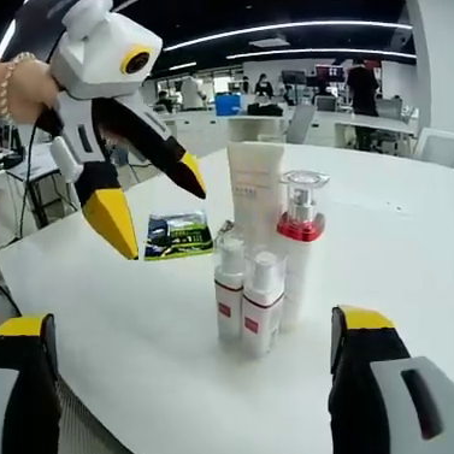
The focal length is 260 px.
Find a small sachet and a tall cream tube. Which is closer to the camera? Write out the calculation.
Small sachet: pixel (178, 233), depth ≈ 46.9 cm
Tall cream tube: pixel (254, 184), depth ≈ 23.3 cm
Comparison: 23.3 < 46.9
Closer to the camera: tall cream tube
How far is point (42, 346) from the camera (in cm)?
7.2
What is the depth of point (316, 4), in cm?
288.0
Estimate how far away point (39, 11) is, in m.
0.58
